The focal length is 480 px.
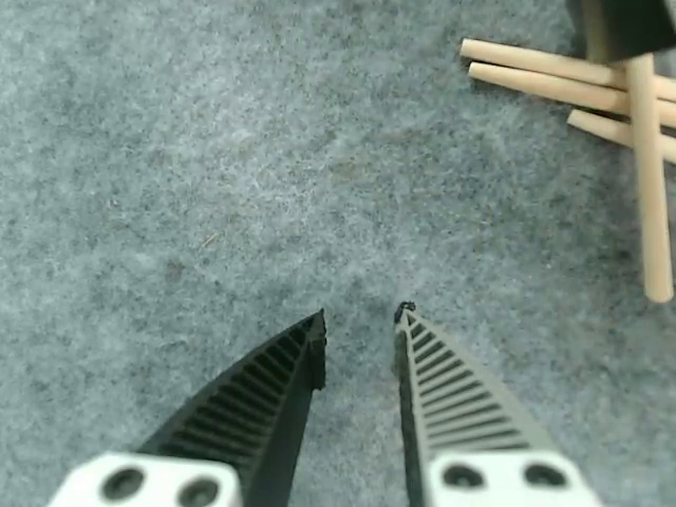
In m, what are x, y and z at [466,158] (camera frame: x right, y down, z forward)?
(0.035, -0.025, 0.129)

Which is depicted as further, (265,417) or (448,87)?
(448,87)

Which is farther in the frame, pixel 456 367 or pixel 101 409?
pixel 101 409

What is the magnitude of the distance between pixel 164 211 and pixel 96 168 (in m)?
0.025

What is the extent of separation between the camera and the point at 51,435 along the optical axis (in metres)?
0.136

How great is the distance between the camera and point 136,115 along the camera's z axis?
0.141m

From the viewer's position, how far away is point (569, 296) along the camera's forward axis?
0.405ft

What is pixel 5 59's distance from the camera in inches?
5.82

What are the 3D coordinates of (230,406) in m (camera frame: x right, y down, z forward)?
(-0.020, 0.029, 0.091)

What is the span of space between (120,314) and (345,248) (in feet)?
0.219

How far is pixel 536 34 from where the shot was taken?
0.425 feet

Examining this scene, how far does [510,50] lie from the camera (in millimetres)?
128

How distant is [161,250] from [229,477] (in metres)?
0.083

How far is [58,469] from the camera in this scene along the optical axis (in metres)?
0.135

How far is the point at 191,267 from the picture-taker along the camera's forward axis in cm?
13.6

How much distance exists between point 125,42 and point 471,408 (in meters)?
0.139
